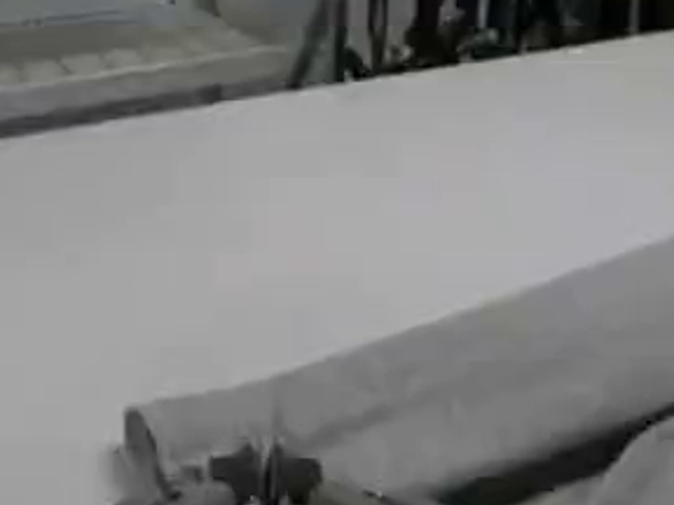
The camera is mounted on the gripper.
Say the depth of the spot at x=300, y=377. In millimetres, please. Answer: 307 millimetres
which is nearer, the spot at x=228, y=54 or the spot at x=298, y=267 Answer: The spot at x=298, y=267
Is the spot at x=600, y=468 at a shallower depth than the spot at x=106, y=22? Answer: Yes
